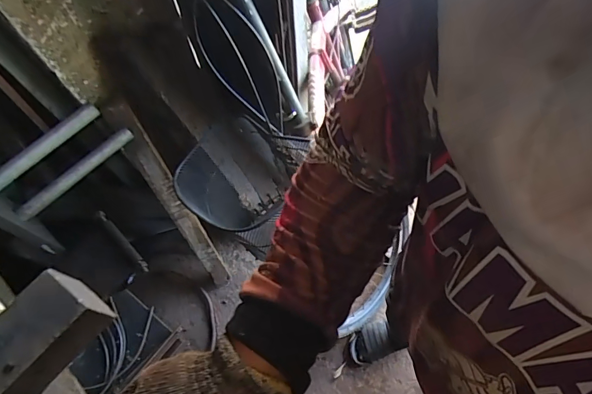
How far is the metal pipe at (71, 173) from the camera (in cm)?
76.9
